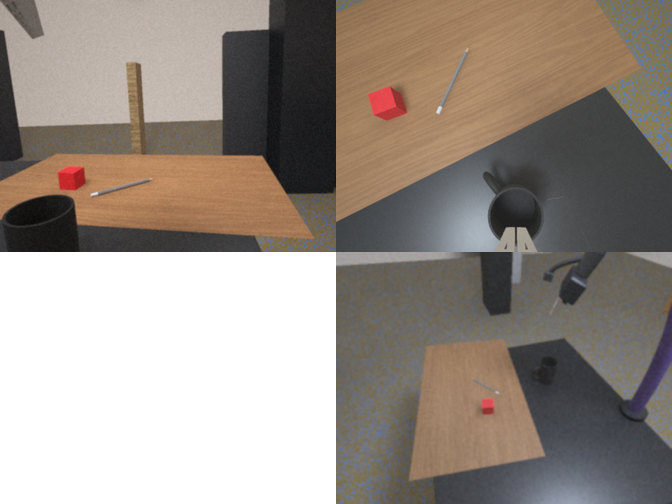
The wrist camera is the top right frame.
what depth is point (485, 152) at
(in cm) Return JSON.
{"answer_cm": 38.7}
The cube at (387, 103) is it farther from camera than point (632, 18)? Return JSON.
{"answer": false}
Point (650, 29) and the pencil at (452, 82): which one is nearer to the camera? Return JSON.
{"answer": "pencil at (452, 82)"}
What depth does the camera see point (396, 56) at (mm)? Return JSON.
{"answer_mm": 434}
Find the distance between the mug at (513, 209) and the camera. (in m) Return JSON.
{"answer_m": 0.360}
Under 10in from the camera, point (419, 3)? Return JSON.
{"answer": false}
